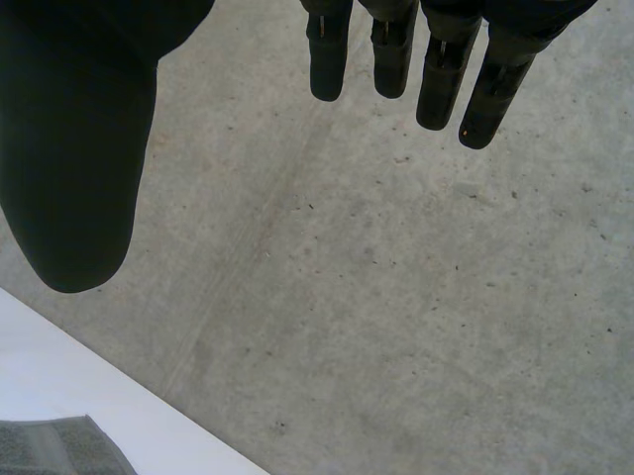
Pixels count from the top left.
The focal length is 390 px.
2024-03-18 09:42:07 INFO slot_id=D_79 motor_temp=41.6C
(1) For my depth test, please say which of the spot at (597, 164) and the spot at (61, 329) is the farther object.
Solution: spot at (61, 329)
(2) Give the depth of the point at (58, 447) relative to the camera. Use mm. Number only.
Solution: 461
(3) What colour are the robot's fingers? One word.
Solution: Black
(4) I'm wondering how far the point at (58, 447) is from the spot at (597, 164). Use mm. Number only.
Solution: 855
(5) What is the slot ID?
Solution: The slot ID is D_79.
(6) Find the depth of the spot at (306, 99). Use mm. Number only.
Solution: 714
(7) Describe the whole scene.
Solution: A dark robotic hand reaches in from the top, with four slim fingers and a much wider dark shape at the left. Below it is a speckled grey surface that looks like concrete. A white surface with a grey patch on it fills the lower left corner.
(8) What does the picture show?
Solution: A black robotic hand above a bare, speckled grey floor, with part of a white surface in the lower left corner.
